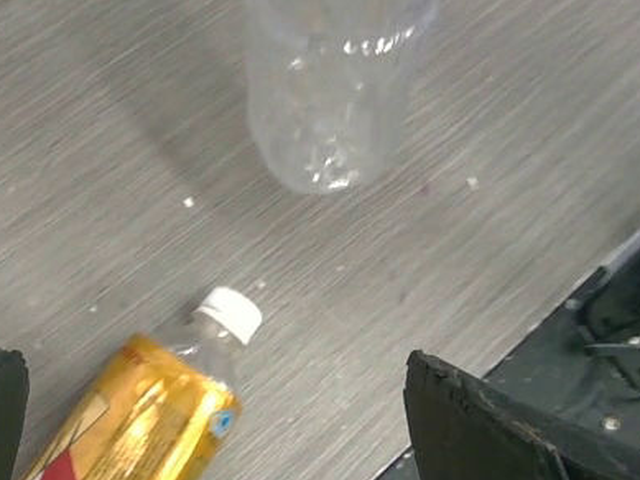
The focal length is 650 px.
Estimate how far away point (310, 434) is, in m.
0.36
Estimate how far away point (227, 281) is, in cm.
36.5
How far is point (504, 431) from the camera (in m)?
0.10
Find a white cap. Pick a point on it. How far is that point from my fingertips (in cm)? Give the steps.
Where the fingertips would meet: at (215, 368), depth ≈ 14.9 cm
White cap: at (226, 306), depth ≈ 31.8 cm
Ahead = object depth − fingertip depth = 31.8 − 14.9 = 16.9 cm
Right of the fingertips ≈ 0.1 cm
Down from the fingertips ≈ -1.0 cm
Straight-line distance = √(ahead² + right² + down²) = √(16.9² + 0.1² + (-1.0)²) = 16.9 cm
